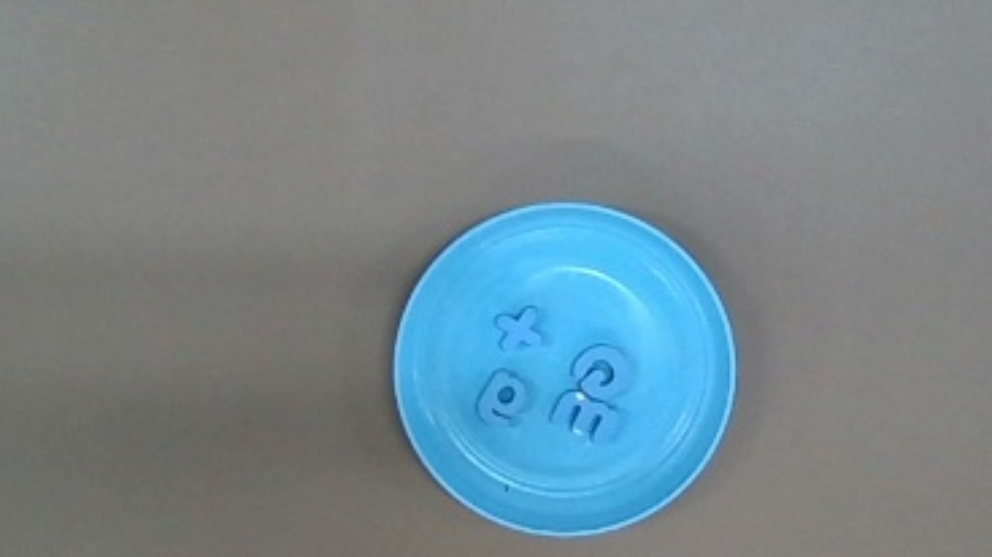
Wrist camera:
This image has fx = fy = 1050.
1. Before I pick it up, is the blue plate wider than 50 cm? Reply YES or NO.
NO
